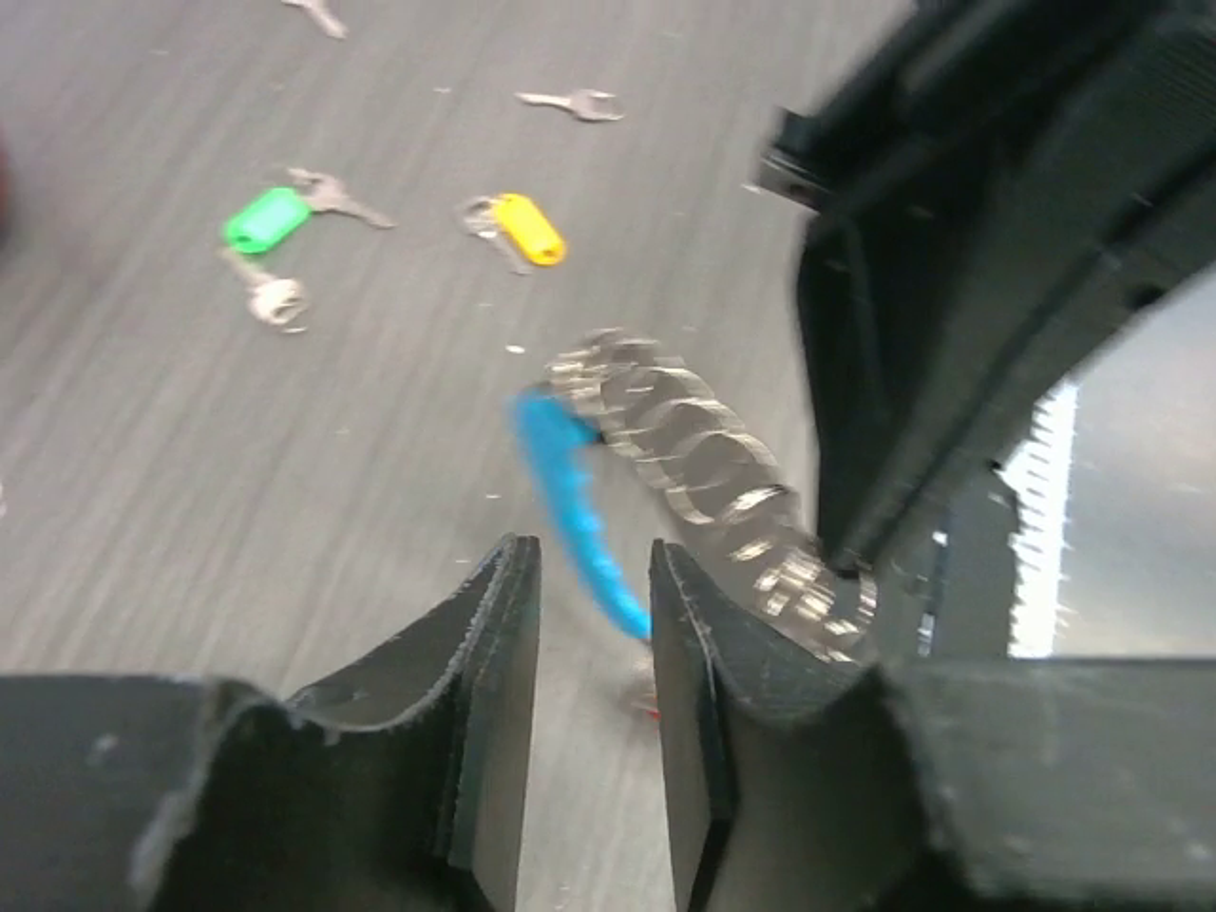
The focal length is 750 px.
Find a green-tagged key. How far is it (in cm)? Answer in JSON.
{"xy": [280, 209], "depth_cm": 38.3}
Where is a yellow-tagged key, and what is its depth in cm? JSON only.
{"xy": [517, 213], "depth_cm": 40.9}
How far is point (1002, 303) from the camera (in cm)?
13.8
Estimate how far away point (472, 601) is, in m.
0.104
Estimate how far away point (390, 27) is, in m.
0.442
